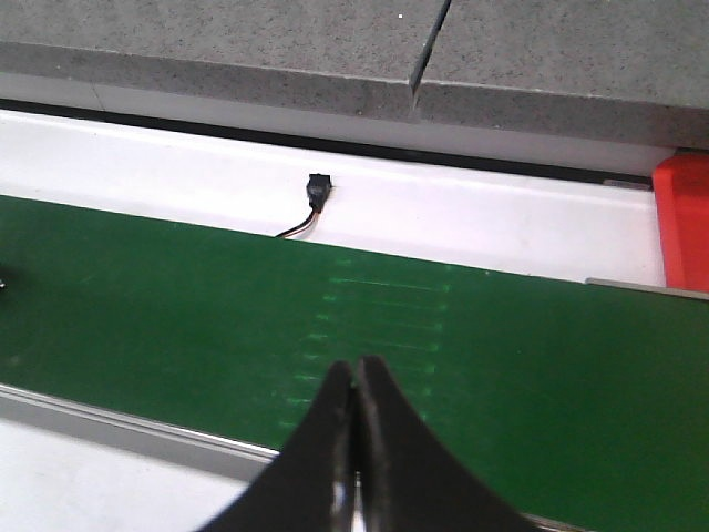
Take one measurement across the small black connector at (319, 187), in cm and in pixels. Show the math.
Actual size ~ 3.7 cm
Edges: (319, 174), (319, 212)
Size in the image = 212 - 174 = 38 px
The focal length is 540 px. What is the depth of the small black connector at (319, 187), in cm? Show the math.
Distance from the camera = focal length * actual size / size in the image = 540 * 3.7 / 38 = 52.6 cm
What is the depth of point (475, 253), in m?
0.458
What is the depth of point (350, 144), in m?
0.566
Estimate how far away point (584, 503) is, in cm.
26.6
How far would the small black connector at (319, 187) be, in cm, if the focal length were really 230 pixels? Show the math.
Distance from the camera = focal length * actual size / size in the image = 230 * 3.7 / 38 = 22.4 cm
